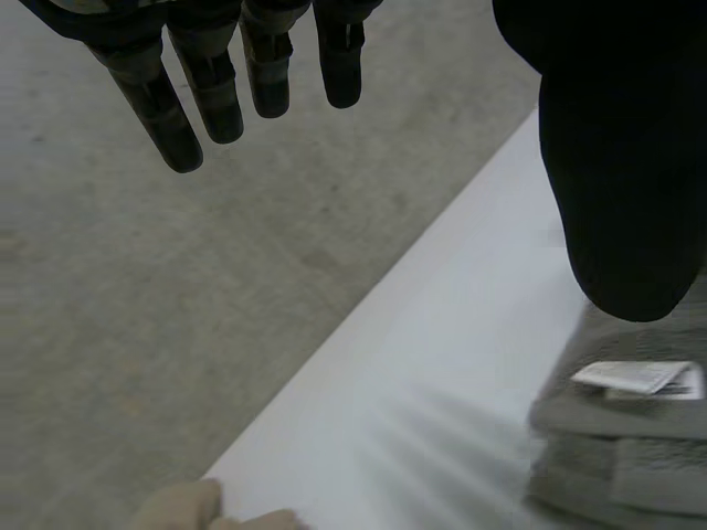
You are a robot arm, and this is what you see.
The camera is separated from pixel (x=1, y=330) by 0.558 m.
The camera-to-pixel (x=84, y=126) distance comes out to 0.596 m.
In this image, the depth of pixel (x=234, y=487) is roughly 0.534 m.
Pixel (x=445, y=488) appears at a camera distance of 0.292 m.
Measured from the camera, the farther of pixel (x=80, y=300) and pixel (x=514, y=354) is pixel (x=80, y=300).
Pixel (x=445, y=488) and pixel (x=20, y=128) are 0.665 m apart.
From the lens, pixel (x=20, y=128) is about 0.569 m away.
